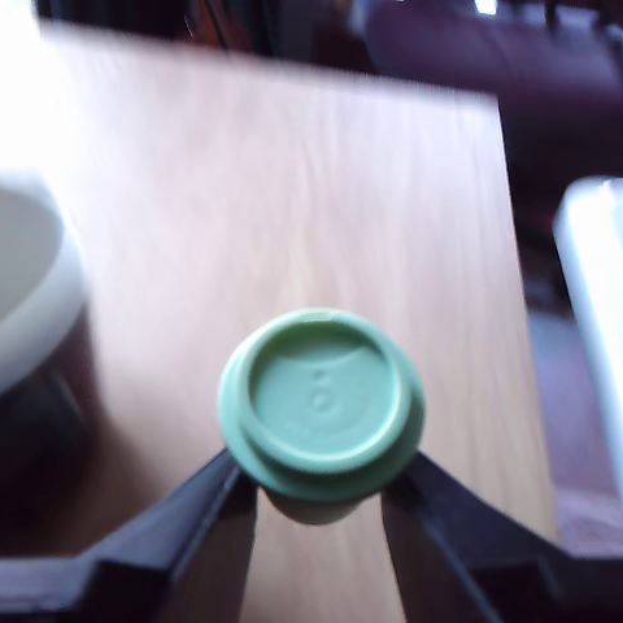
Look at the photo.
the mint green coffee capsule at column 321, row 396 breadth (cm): 3.5
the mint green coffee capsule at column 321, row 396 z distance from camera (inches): 3.9
